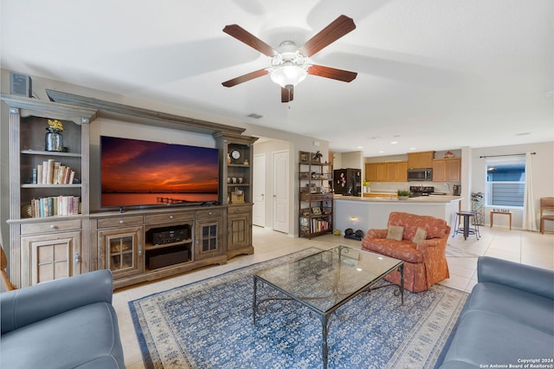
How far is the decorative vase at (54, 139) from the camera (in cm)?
241.6
